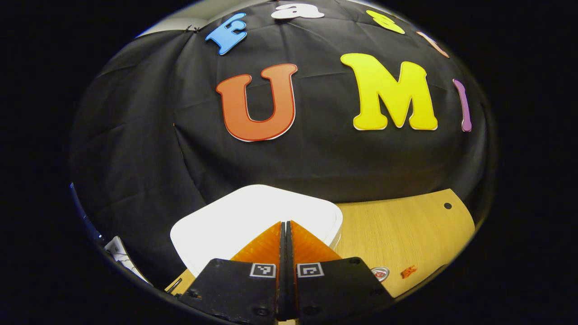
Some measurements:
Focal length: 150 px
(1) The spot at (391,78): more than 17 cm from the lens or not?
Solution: Yes.
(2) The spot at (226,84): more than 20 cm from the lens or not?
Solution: Yes.
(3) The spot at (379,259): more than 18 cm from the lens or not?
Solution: Yes.
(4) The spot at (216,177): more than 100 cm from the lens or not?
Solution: No.
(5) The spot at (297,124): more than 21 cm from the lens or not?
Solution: Yes.
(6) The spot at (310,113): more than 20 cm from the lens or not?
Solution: Yes.
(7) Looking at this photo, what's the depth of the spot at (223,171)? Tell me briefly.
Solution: 54.7 cm or so.
